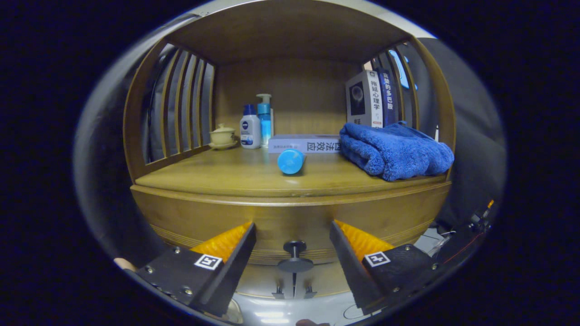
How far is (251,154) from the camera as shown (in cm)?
32.2

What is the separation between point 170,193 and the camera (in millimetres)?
139

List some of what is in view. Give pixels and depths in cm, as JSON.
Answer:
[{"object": "flat book", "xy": [303, 144], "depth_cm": 32.1}, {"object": "blue pump bottle", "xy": [264, 117], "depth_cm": 38.5}, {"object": "white bottle", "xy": [250, 128], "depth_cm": 37.0}, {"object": "drawer", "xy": [290, 222], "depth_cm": 14.0}, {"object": "countertop", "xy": [226, 174], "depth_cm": 19.2}, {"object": "blue cylinder", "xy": [290, 161], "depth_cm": 18.0}]

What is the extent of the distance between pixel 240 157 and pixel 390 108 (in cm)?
37.4

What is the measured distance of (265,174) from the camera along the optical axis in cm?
19.5

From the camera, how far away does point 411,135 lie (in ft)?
0.693

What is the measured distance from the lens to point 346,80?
1.351ft

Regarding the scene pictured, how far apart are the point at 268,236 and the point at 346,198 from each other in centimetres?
9.6

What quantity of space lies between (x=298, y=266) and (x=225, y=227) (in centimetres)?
9.1

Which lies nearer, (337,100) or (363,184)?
(363,184)

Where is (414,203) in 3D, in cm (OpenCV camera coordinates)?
(16.1, 5.3, 14.3)

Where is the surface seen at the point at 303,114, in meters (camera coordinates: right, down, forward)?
(0.031, -0.204, 0.454)

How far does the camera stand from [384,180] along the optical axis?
16.2cm

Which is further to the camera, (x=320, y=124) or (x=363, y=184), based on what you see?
(x=320, y=124)

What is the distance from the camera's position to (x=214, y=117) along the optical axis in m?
0.432

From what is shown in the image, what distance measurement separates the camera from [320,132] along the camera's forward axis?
47.7 cm

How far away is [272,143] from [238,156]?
82 mm

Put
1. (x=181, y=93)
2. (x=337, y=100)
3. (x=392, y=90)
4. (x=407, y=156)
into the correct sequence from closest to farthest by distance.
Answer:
(x=407, y=156) < (x=181, y=93) < (x=392, y=90) < (x=337, y=100)
